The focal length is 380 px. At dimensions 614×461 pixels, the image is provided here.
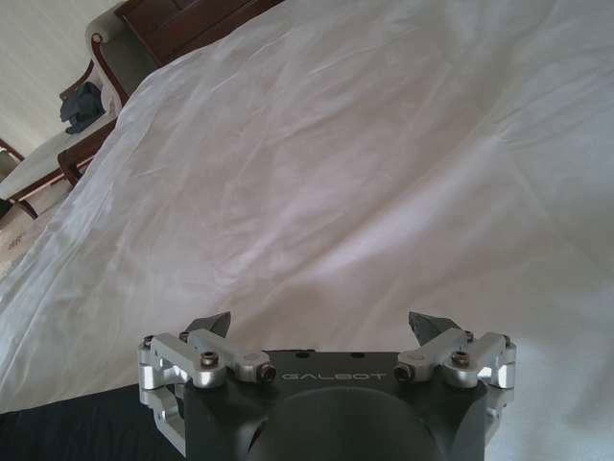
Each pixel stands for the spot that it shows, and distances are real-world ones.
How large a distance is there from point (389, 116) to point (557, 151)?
197 mm

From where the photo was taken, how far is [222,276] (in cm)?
41.8

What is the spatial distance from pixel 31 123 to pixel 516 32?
439.2cm

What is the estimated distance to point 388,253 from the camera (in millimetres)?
319

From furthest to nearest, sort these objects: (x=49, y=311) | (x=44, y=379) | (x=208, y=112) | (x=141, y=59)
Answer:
(x=141, y=59) → (x=208, y=112) → (x=49, y=311) → (x=44, y=379)

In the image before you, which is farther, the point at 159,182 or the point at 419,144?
the point at 159,182

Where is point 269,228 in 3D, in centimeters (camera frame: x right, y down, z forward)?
(-3.9, -0.6, 42.8)

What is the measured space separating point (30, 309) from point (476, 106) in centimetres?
66.5

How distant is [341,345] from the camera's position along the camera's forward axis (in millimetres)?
280

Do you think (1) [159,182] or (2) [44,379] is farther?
(1) [159,182]

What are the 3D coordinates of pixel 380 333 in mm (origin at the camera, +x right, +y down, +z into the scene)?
(55, 72, 268)

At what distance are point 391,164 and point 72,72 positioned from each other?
3.85 meters

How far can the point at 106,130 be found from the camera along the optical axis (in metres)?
1.52

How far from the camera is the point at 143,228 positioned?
0.57m

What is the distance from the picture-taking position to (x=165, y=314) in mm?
423

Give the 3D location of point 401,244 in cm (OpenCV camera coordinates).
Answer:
(8.3, 0.9, 31.8)

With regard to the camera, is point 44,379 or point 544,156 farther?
point 44,379

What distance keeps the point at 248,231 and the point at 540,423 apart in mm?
328

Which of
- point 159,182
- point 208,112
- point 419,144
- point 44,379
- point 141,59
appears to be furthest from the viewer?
point 141,59

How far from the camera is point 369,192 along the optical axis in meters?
0.38

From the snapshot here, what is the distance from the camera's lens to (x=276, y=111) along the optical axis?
59.9cm

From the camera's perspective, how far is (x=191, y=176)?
2.005 feet

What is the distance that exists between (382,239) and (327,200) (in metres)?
0.10
